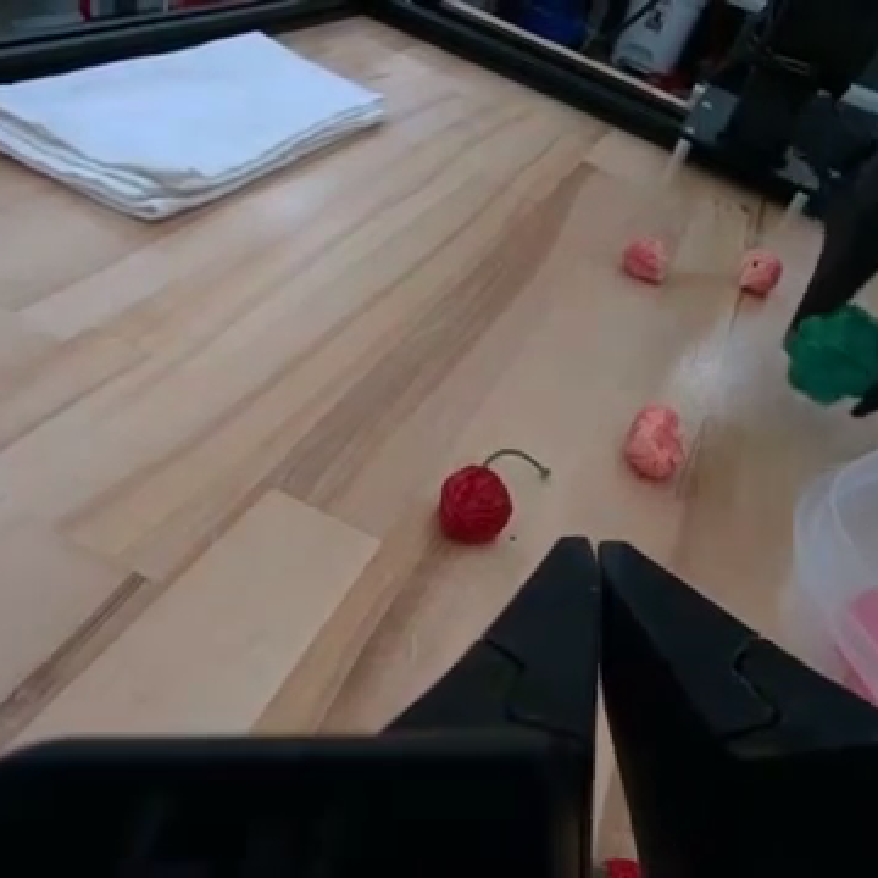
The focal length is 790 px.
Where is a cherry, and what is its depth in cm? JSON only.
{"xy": [479, 498], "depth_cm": 27.4}
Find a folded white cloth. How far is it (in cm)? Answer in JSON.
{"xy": [169, 110], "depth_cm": 42.1}
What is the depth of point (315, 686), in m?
0.218
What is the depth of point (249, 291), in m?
0.344
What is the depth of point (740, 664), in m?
0.070
